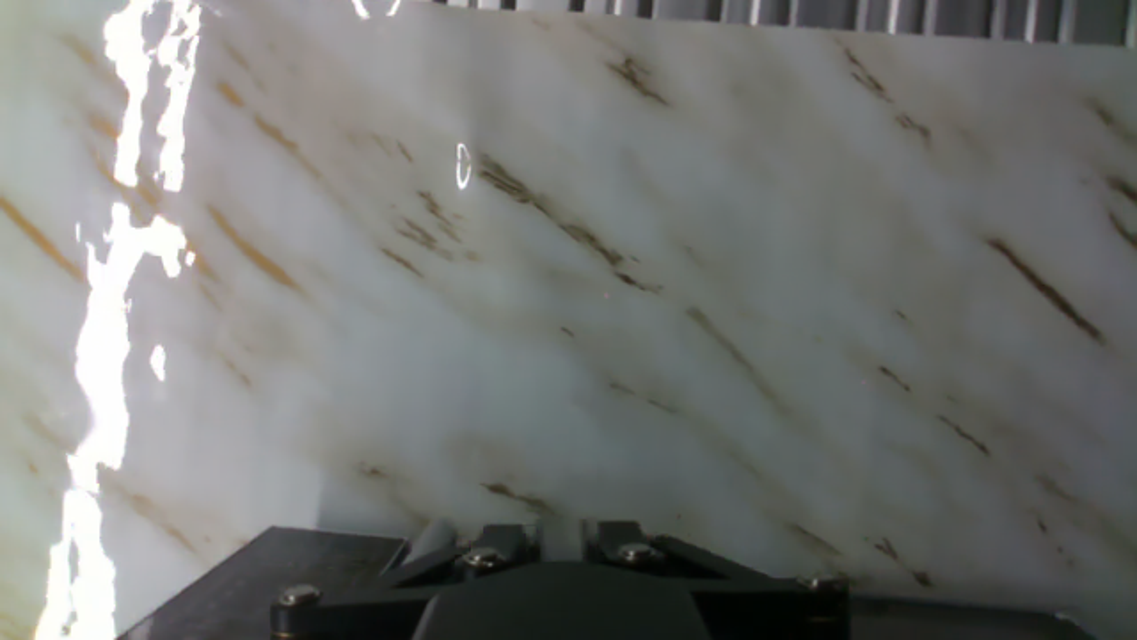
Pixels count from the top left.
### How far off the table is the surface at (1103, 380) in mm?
0 mm

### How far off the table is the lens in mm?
474 mm

